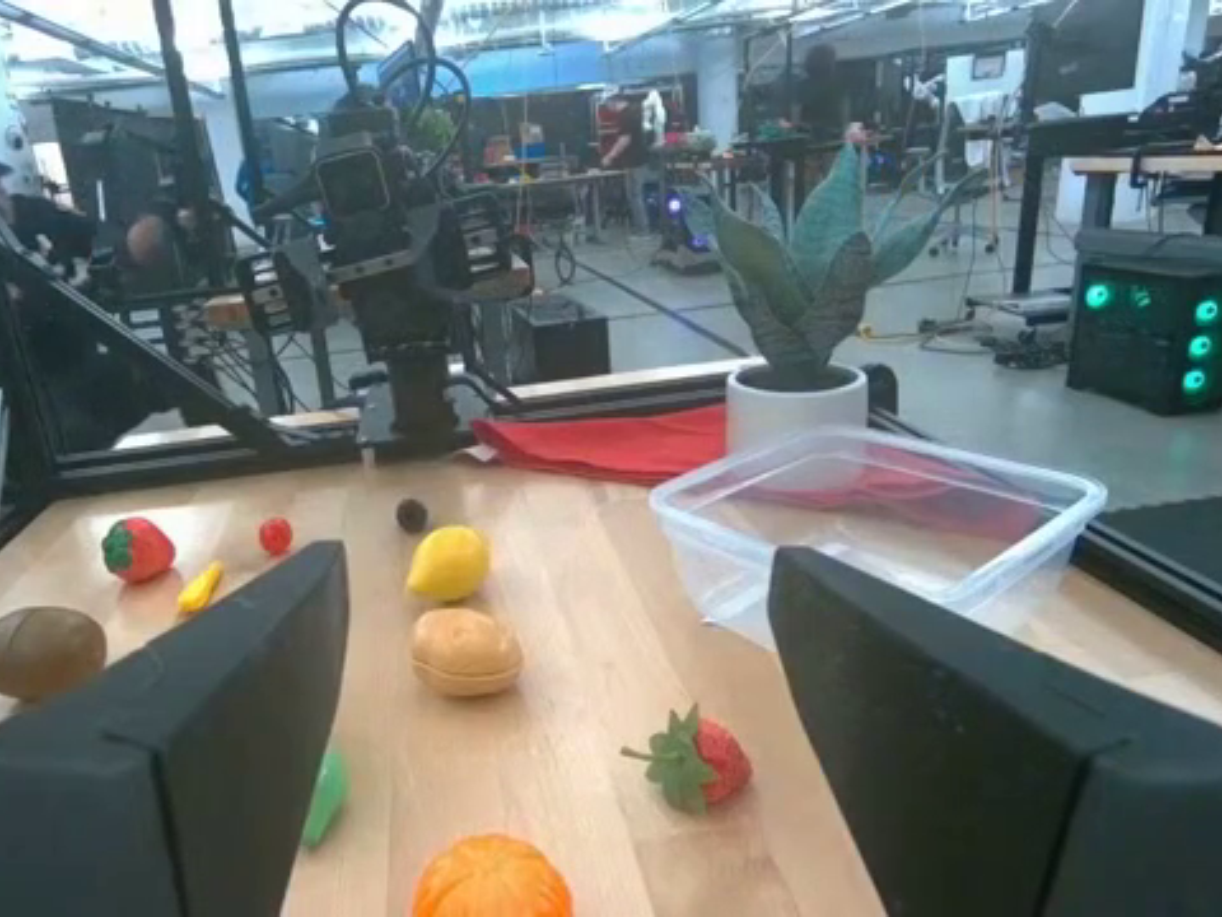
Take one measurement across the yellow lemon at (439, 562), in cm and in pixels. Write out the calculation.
Actual size ≈ 4.4 cm
Edges: (413, 562), (487, 562)
Size in the image = 487 - 413 = 74 px
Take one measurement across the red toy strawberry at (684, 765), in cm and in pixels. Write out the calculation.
Actual size ≈ 3.3 cm
Edges: (662, 787), (723, 730)
Size in the image = √((723 - 662)² + (787 - 730)²) = 83 px
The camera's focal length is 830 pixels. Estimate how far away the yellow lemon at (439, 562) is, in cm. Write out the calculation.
Distance = focal length × actual size / size in the image = 830 × 4.4 / 74 = 49.4 cm
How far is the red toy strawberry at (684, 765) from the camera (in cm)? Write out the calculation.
Distance = focal length × actual size / size in the image = 830 × 3.3 / 83 = 33.0 cm
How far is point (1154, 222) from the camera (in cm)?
336.6
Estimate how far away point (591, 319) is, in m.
2.610
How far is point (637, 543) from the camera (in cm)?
55.1
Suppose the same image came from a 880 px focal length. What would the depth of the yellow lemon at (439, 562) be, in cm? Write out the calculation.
Distance = focal length × actual size / size in the image = 880 × 4.4 / 74 = 52.3 cm
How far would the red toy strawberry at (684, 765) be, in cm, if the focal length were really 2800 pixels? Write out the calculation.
Distance = focal length × actual size / size in the image = 2800 × 3.3 / 83 = 111.3 cm
